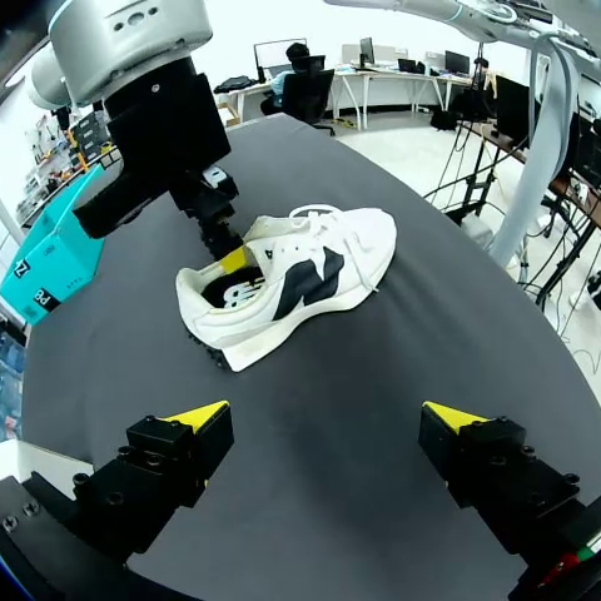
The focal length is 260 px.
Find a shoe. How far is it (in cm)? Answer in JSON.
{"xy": [313, 263], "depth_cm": 26.2}
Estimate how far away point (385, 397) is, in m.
0.259
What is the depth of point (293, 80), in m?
1.599
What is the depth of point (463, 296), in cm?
32.1
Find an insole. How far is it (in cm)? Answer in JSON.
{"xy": [231, 291], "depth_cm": 25.9}
